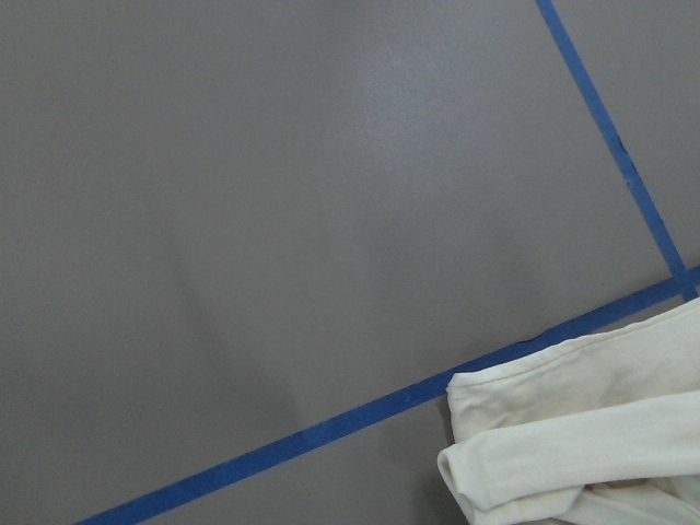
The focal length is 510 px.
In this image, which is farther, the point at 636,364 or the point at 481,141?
the point at 481,141

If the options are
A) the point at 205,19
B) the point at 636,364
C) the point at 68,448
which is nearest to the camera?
the point at 68,448

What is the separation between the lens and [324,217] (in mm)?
257

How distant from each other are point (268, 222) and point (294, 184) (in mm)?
24

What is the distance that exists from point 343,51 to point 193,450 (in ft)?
0.707

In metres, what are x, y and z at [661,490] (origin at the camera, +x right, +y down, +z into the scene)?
(0.146, 0.106, 0.238)

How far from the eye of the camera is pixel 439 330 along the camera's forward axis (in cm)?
25.3

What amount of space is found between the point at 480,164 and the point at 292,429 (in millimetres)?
167

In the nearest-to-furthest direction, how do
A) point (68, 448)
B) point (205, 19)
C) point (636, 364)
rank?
point (68, 448) < point (636, 364) < point (205, 19)

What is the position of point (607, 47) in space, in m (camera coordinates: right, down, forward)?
(0.153, -0.129, 0.301)

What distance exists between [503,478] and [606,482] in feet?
0.166

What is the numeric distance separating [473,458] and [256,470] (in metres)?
0.098

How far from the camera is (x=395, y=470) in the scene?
0.237 metres

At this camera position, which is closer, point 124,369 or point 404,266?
point 124,369

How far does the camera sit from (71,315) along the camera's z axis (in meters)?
0.232

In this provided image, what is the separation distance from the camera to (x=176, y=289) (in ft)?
0.789

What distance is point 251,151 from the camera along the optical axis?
25.9 centimetres

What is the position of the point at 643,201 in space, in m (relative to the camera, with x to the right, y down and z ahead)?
(0.164, -0.036, 0.284)

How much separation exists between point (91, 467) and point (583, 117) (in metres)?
0.307

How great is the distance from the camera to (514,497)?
227 millimetres

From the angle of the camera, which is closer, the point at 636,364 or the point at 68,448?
the point at 68,448

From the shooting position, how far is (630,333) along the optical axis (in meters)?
0.249

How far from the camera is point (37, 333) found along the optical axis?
9.02 inches
